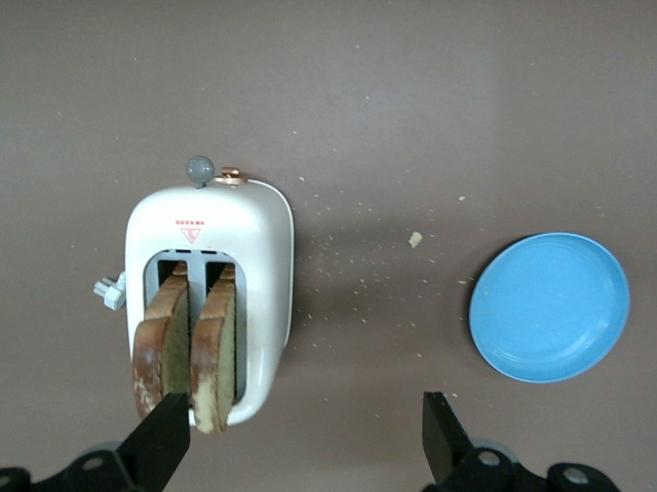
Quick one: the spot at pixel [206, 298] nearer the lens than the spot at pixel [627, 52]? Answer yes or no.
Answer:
Yes.
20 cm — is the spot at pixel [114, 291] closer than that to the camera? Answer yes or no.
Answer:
No.
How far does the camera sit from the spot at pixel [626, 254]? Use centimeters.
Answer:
Approximately 50.1 cm.
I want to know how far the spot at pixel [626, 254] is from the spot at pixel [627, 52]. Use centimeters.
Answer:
That's roughly 24.0 cm.
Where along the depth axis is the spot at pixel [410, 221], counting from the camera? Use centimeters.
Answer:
About 49.2 cm from the camera.
